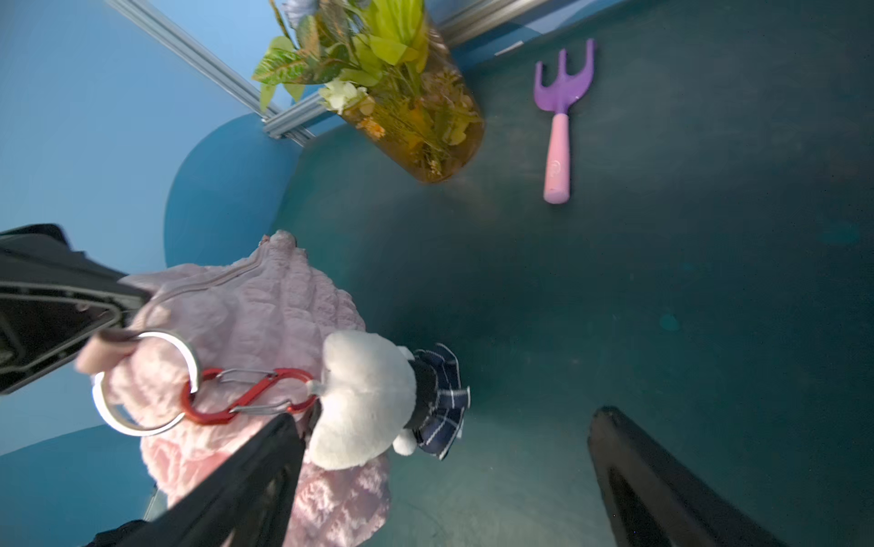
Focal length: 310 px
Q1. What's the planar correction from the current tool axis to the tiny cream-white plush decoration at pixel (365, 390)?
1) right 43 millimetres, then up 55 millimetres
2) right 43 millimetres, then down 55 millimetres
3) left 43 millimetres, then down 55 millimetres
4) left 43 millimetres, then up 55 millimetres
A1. 3) left 43 millimetres, then down 55 millimetres

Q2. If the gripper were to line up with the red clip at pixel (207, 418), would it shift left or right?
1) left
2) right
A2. 1) left

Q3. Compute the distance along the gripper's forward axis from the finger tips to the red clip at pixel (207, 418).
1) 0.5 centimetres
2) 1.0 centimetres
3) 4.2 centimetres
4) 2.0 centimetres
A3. 3) 4.2 centimetres

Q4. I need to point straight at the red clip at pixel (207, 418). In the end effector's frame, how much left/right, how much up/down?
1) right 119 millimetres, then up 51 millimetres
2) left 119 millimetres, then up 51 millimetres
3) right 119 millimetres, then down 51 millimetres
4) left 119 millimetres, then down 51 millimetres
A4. 4) left 119 millimetres, then down 51 millimetres

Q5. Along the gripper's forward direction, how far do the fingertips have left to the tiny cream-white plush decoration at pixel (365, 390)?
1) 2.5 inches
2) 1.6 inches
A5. 1) 2.5 inches

